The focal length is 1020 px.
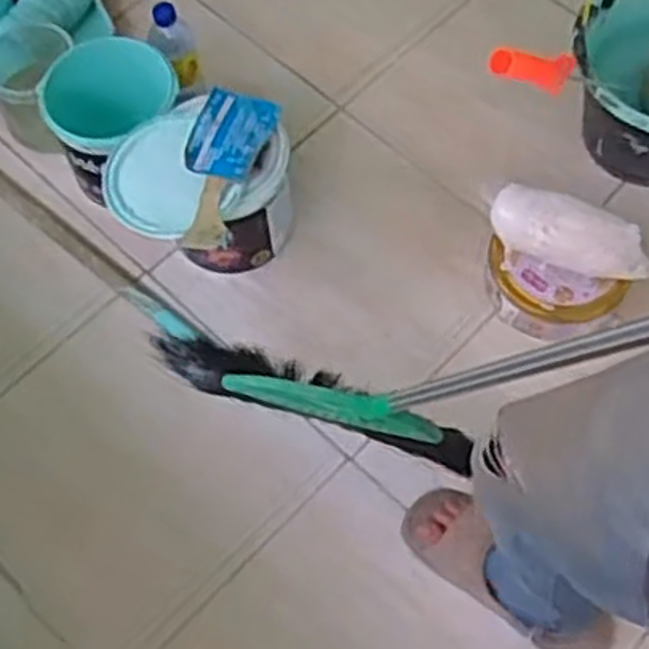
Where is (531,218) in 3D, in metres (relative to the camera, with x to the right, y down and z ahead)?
(0.266, -0.137, 1.299)

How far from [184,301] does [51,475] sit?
0.292 metres

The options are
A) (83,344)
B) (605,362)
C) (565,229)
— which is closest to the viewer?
(605,362)

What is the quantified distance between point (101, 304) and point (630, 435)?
948 mm

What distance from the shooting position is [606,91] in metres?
1.282

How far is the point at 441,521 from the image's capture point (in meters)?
1.232

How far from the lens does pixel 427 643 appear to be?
1.209 m

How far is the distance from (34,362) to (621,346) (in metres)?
0.918

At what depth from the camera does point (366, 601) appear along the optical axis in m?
1.238

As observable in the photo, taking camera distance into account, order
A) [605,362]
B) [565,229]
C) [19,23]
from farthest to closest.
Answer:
[19,23], [565,229], [605,362]

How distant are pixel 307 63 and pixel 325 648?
89.8cm

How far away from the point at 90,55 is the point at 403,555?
794mm

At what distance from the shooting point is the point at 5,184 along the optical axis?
4.933 ft

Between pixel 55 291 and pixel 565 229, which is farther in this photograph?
pixel 55 291

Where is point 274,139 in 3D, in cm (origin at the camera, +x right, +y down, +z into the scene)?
(-6.4, -23.5, 128.4)

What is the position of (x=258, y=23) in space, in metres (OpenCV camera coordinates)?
(-0.109, -0.494, 1.643)

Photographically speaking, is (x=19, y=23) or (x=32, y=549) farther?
(x=19, y=23)

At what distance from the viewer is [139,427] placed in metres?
1.359

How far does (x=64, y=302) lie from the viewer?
4.639ft

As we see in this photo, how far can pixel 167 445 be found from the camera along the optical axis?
4.438ft

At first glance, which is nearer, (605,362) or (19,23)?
(605,362)

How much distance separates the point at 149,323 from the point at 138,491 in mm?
225

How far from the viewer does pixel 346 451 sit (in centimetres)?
130.2
